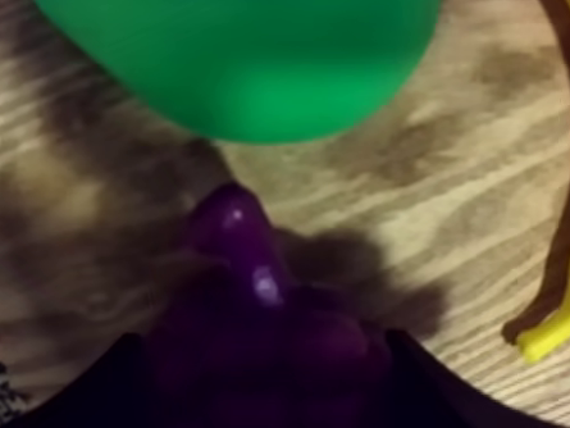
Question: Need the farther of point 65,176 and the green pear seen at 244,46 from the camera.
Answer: point 65,176

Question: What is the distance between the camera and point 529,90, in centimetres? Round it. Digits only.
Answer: 13

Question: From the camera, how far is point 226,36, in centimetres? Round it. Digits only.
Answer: 8

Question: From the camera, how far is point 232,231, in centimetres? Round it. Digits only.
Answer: 11

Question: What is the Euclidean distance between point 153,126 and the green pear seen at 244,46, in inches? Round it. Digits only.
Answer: 2

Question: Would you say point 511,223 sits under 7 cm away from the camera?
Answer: Nope.

